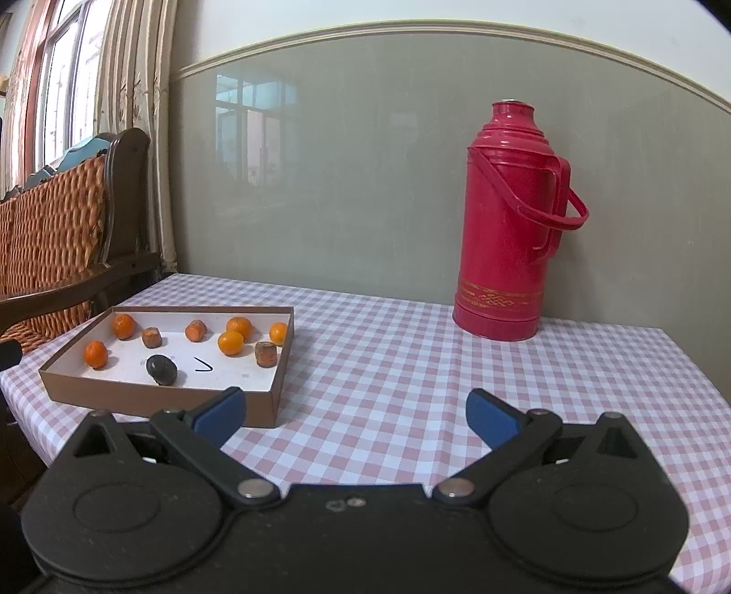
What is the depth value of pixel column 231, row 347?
Approximately 43.3 cm

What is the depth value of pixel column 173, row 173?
Approximately 75.7 cm

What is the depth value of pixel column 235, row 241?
Approximately 76.8 cm

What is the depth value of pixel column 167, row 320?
Approximately 48.5 cm

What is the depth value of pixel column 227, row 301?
Approximately 63.3 cm

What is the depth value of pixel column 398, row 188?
Approximately 61.4 cm

